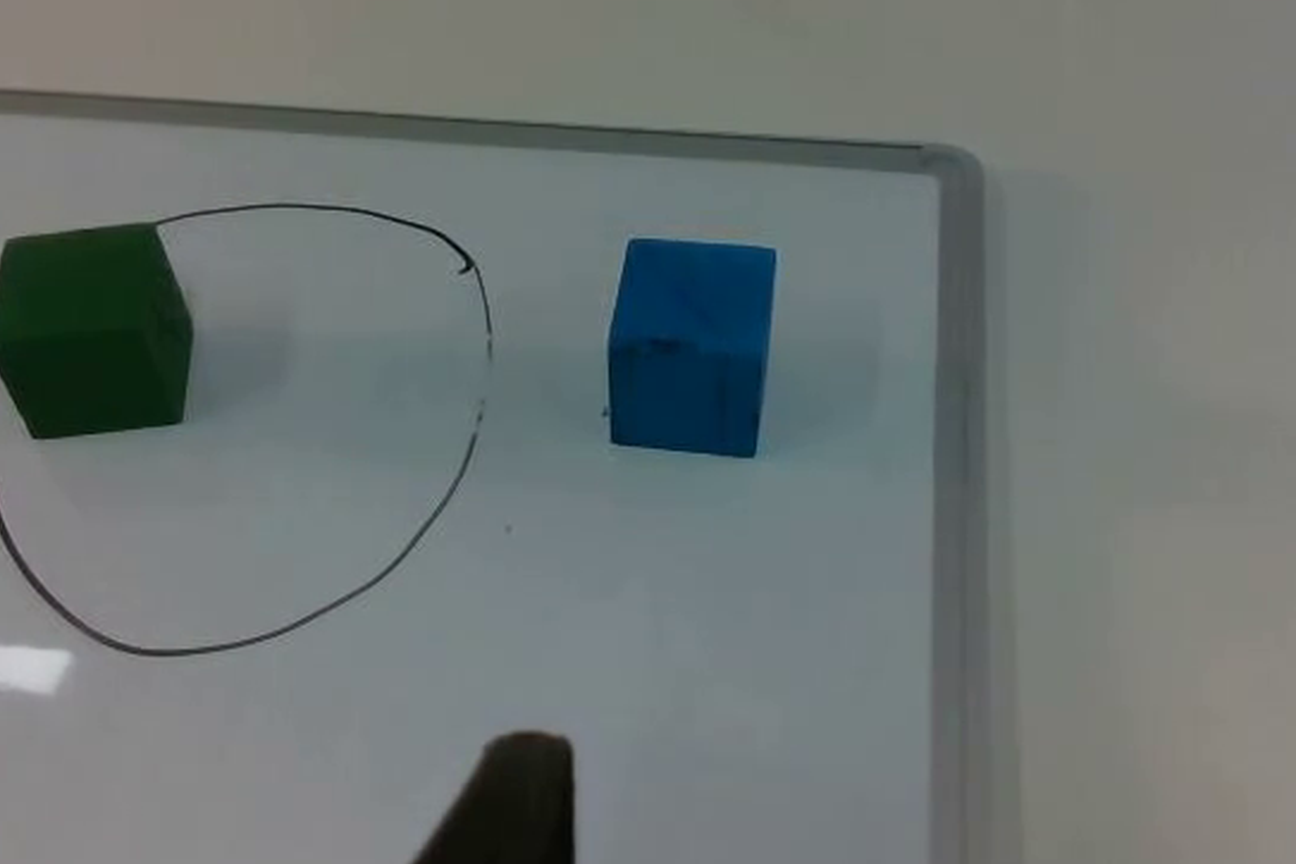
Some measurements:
Input: I'm about to grab the blue cube seen at [690, 344]. How wide is it? Report lengths in centimetres.
Output: 4.9 centimeters.
Input: What distance separates the blue cube seen at [690, 344] from the camera? Report lengths in centimetres.
Output: 44.2 centimeters.
Input: What is the distance between the camera and the green cube seen at [89, 330]? Report lengths in centimetres.
Output: 45.7 centimeters.
